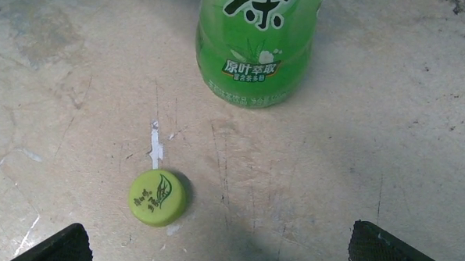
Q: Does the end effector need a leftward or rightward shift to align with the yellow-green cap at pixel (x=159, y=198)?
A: Should be left.
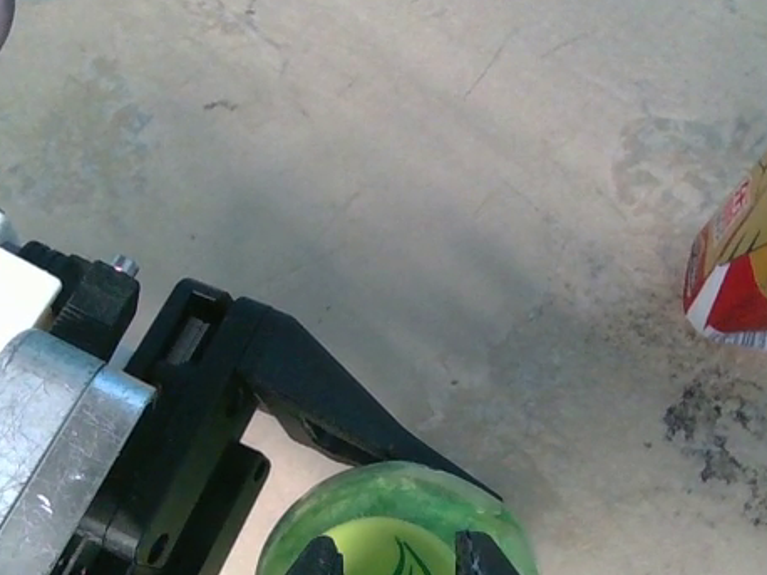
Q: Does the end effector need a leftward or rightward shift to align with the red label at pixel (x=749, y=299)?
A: Should be right.
